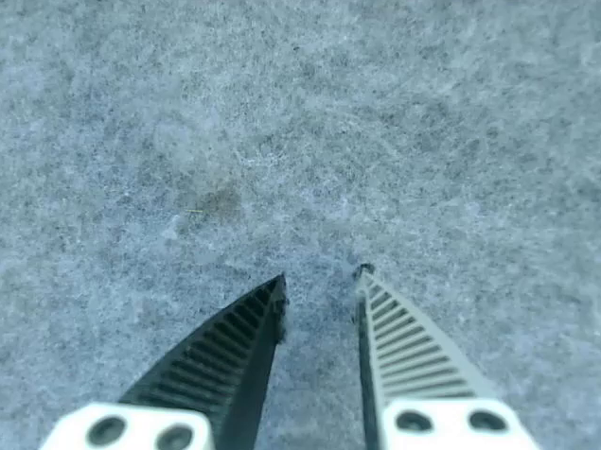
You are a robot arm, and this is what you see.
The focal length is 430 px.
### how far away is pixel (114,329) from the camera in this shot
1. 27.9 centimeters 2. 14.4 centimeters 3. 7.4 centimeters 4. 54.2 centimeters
2

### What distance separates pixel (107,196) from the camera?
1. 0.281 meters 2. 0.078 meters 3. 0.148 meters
3

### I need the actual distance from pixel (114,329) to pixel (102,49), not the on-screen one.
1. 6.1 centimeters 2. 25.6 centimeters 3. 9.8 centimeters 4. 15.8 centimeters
3

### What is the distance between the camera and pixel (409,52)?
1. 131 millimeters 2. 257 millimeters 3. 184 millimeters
1

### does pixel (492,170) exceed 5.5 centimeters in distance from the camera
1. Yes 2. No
1

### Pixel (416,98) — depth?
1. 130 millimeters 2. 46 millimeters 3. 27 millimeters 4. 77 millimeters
1

